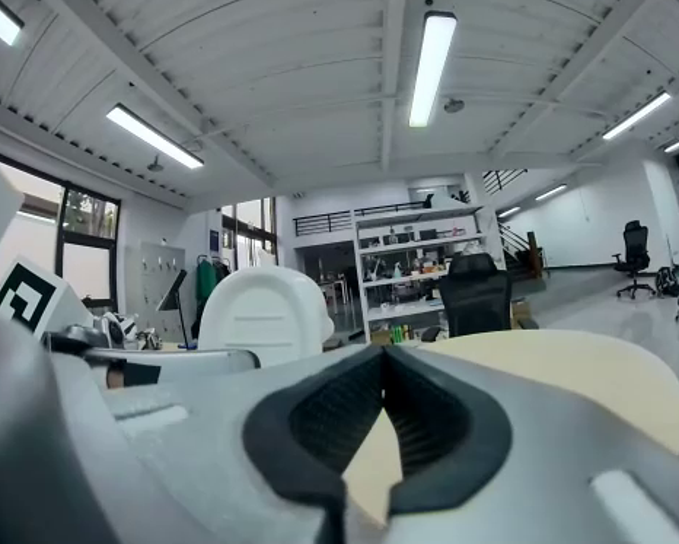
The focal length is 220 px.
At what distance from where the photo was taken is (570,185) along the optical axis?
2.965 m

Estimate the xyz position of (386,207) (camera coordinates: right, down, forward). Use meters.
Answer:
(1.003, -1.384, 4.512)

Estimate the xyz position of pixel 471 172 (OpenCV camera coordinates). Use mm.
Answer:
(2110, -1589, 2881)

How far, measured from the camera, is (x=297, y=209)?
16.187ft

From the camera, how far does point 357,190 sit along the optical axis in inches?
182.50

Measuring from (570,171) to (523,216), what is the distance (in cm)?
161.1

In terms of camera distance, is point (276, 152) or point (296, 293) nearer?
point (296, 293)

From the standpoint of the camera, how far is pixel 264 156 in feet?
9.162

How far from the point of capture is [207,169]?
2.941 m

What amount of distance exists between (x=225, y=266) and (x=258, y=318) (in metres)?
4.941

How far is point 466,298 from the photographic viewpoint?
133.0 cm

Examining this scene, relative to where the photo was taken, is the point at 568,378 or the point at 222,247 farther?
the point at 222,247

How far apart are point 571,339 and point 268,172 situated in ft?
12.657

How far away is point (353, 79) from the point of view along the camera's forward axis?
5.076 ft

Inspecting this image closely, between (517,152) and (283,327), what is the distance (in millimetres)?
4523

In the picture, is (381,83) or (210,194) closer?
(381,83)

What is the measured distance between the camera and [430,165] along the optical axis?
118.48 inches

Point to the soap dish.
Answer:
(263,315)
